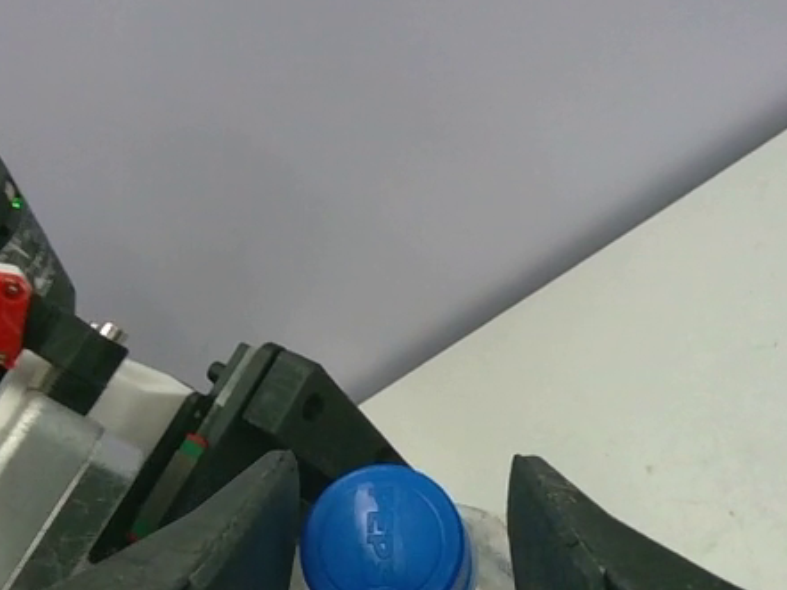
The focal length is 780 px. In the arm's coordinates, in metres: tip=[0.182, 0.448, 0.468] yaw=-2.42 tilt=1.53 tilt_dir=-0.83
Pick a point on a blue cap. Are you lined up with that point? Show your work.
Blue cap: at (387, 557)
Where the gripper would land, going straight down: (400, 462)
Gap right in the image ~ -0.001 m
Gap up in the image ~ -0.021 m
Image right, in the arm's axes = (cos(yaw), sin(yaw)) = (cos(-2.42), sin(-2.42)) = (-0.751, -0.661)
Image up, in the arm's axes = (-sin(yaw), cos(yaw)) = (0.661, -0.751)
Move = gap right * image right + gap up * image up = -0.001 * (-0.751, -0.661) + (-0.021) * (0.661, -0.751) = (-0.013, 0.016) m
Target = tip + move = (0.182, 0.448) + (-0.013, 0.016) = (0.169, 0.464) m
Length of the move = sqrt((-0.013)**2 + 0.016**2) = 0.021 m
Lined up (within 0.02 m)? 0.021 >= 0.02, so no
